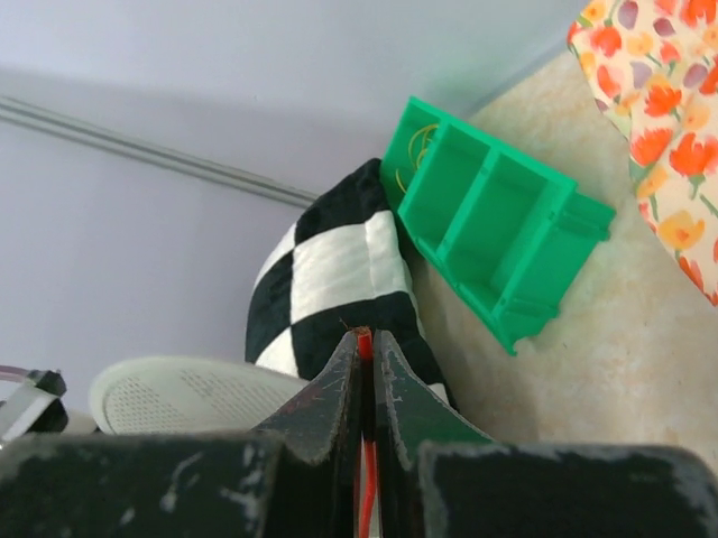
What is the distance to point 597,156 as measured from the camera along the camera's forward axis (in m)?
0.478

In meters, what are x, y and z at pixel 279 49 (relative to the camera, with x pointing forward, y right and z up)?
(0.664, -0.107, 0.298)

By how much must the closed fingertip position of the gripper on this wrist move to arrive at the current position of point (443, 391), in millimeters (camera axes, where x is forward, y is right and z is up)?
(350, 84, -106)

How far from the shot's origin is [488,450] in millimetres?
32

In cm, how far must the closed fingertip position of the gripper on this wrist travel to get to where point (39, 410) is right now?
25.9

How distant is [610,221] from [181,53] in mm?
606

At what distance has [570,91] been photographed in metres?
0.528

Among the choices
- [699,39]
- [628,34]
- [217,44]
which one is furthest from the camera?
[217,44]

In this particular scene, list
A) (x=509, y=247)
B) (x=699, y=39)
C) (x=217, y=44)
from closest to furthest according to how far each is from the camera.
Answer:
(x=699, y=39), (x=509, y=247), (x=217, y=44)

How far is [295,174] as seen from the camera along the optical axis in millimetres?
993

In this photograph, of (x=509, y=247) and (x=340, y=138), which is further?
(x=340, y=138)

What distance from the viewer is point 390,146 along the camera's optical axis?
71.2 centimetres

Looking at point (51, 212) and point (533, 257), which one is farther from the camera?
point (51, 212)

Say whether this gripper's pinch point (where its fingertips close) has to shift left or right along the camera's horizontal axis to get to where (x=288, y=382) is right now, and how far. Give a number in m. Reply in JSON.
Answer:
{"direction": "left", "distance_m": 0.034}

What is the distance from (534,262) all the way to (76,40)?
688 mm

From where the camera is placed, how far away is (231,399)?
0.213 metres

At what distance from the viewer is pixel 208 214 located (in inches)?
38.35

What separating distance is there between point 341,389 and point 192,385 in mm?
136

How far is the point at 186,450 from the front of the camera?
0.109 feet

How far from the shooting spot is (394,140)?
2.325 ft

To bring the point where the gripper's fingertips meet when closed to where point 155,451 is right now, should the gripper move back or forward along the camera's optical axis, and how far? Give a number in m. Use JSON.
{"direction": "back", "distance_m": 0.115}

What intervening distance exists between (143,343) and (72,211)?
259 millimetres

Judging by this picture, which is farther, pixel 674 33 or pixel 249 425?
pixel 674 33

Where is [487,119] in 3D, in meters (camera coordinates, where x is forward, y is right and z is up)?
(0.652, 0.175, 0.204)

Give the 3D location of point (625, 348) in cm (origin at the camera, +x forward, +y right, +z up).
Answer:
(40.7, 23.2, -6.9)

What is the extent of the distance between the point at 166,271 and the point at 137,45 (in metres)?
0.391

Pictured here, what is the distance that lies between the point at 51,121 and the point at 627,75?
0.893 meters
